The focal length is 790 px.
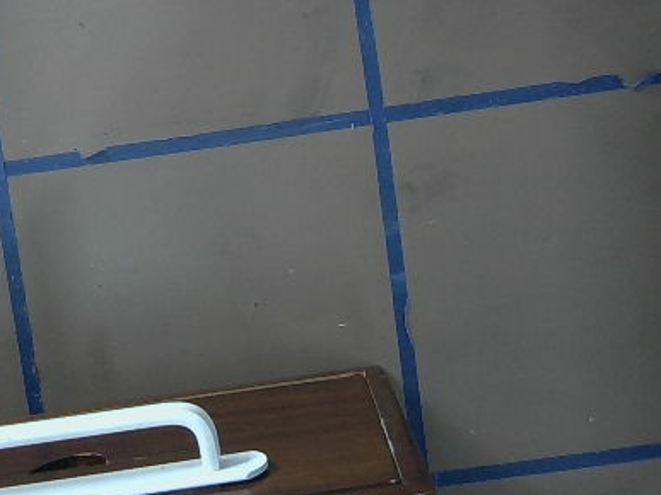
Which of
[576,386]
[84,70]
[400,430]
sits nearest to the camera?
[400,430]

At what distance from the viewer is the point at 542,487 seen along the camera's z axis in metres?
0.524

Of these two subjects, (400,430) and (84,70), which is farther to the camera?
(84,70)

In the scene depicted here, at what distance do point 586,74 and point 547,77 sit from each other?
0.024 metres

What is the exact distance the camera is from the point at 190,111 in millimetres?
490

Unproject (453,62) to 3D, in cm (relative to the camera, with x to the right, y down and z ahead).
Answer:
(7.6, -11.5, 49.3)

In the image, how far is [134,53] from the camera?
0.485 metres

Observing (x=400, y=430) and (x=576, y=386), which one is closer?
(x=400, y=430)

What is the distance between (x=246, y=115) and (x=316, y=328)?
0.142 m

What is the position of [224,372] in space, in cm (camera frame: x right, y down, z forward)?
(-6.8, 8.1, 50.8)

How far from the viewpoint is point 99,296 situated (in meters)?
0.500

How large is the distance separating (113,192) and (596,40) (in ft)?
1.030

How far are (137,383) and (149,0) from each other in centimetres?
24.2

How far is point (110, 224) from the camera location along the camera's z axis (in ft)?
1.627

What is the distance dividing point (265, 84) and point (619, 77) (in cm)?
21.8

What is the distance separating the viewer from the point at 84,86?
0.486 metres

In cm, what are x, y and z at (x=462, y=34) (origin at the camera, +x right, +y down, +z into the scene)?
(8.1, -13.1, 49.2)

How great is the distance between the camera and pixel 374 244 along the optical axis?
503mm

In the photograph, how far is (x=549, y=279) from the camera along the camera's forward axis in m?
0.509

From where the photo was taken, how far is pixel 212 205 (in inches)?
19.56

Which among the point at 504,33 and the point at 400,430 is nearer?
the point at 400,430

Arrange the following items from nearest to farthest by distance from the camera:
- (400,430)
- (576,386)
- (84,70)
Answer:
1. (400,430)
2. (84,70)
3. (576,386)

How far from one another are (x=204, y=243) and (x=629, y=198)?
0.267 meters
